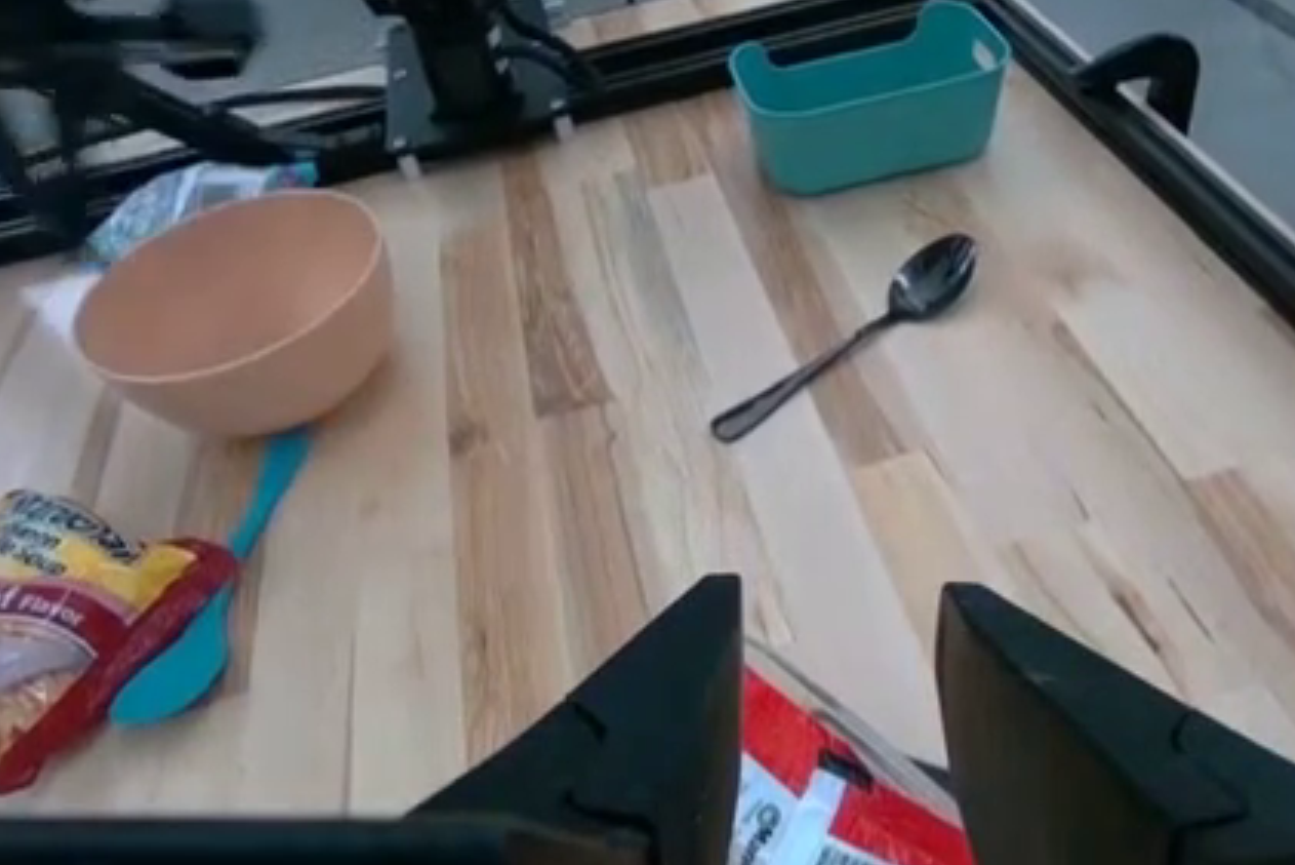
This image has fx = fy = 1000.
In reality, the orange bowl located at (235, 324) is 0.146 m wide.
